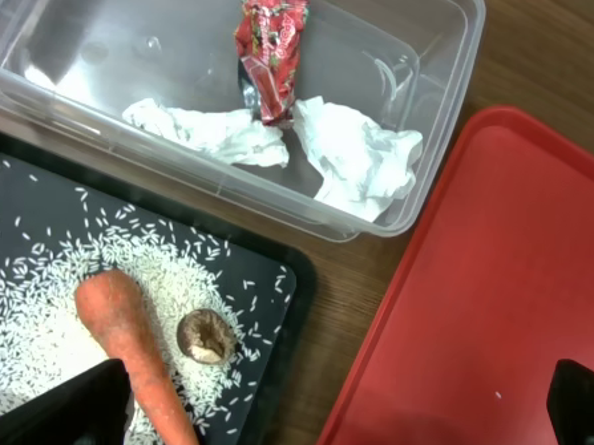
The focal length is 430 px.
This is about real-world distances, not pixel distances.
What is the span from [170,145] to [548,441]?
0.39 metres

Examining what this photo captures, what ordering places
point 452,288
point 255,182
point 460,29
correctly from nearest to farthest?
point 255,182
point 460,29
point 452,288

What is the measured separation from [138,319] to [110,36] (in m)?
0.22

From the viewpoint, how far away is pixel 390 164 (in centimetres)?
26.6

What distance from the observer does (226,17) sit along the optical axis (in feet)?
1.20

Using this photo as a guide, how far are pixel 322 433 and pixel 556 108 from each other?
0.37 meters

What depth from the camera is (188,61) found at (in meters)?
0.36

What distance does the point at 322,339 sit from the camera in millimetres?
341

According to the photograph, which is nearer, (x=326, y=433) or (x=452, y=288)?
(x=326, y=433)

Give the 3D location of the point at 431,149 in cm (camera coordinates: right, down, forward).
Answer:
(8.5, -4.6, 26.5)

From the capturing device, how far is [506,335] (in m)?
0.36

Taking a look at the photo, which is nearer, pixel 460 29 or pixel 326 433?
pixel 460 29

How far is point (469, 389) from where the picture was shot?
348 millimetres

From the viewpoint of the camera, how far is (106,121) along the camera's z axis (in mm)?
243

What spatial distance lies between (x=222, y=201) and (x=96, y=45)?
0.502ft

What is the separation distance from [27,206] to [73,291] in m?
0.07

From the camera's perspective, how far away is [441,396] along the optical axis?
34.5 cm

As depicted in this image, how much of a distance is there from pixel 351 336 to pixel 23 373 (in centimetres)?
23.3

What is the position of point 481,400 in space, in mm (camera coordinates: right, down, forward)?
(157, 152, 348)

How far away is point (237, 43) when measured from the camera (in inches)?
13.55

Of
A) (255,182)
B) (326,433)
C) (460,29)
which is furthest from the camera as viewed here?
(326,433)

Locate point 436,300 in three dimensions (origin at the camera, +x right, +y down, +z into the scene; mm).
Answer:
(119, 67, 355)

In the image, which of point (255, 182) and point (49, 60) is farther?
point (49, 60)
